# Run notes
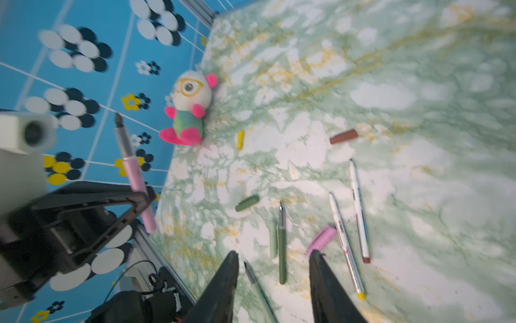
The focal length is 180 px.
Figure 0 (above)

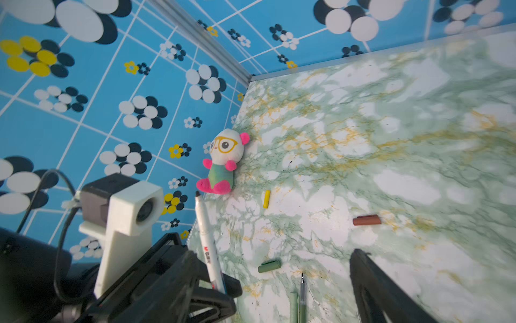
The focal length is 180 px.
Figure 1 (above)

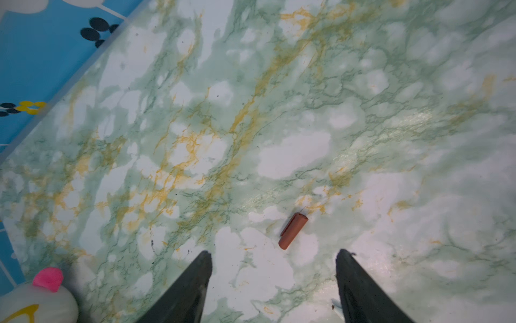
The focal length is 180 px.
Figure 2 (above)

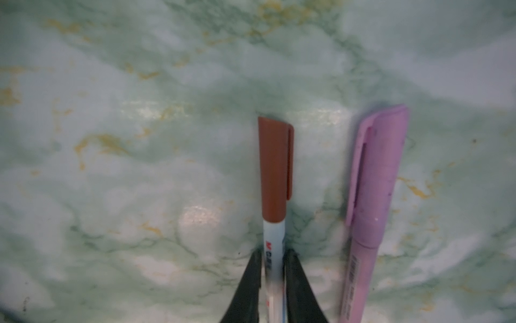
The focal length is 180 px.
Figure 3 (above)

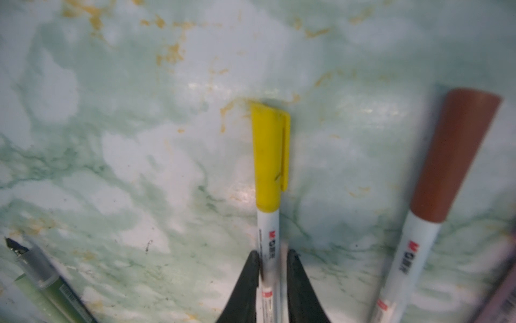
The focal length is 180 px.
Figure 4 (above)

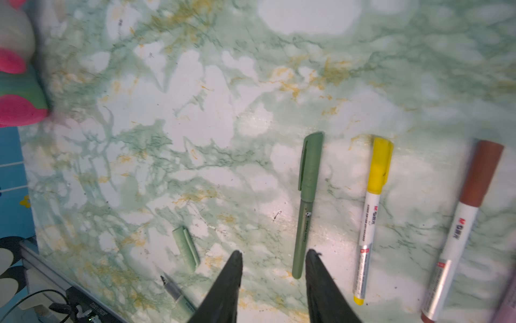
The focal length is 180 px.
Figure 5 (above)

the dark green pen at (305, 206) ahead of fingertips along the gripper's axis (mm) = 65
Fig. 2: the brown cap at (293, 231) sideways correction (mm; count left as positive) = -24
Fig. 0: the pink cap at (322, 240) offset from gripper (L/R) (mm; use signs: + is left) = -77
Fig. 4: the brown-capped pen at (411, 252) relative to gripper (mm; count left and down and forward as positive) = [-55, -24, -14]
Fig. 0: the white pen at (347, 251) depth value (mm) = 247
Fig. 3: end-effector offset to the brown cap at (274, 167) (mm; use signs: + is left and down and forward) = [-2, -53, -1]
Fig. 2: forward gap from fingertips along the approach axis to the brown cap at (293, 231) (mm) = 74
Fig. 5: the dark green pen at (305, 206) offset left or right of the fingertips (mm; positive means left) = -32
